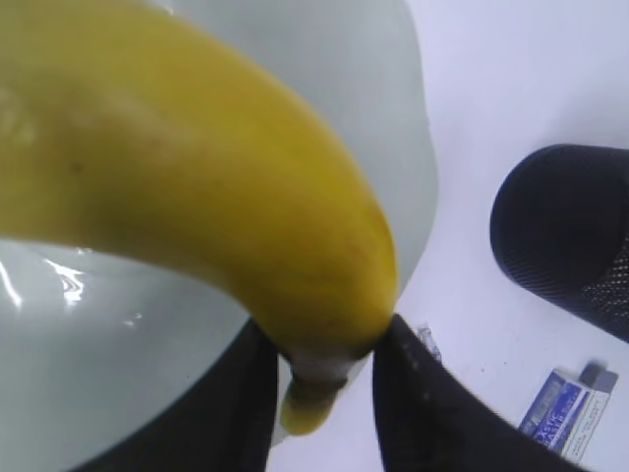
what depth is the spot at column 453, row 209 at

~9 in

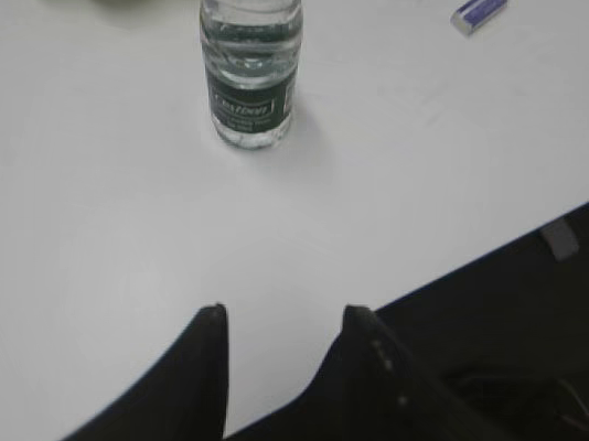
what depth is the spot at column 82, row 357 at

~13 in

